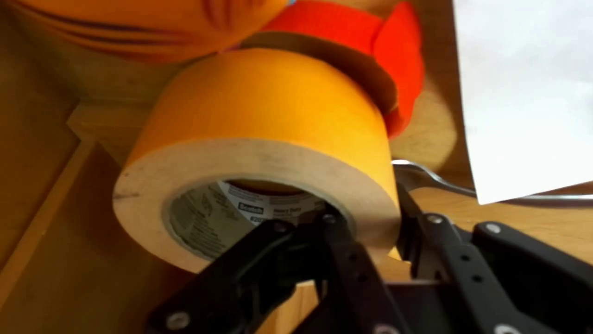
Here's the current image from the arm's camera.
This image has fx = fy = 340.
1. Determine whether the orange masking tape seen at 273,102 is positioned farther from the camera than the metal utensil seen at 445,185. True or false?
False
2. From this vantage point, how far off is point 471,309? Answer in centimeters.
Roughly 7.5 centimeters.
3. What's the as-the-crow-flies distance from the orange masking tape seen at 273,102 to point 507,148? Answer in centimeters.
Looks like 12.7 centimeters.
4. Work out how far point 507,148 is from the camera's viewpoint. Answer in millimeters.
Maybe 169 millimeters.
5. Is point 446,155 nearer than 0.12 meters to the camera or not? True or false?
False
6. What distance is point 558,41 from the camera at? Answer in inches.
That's 4.7 inches.
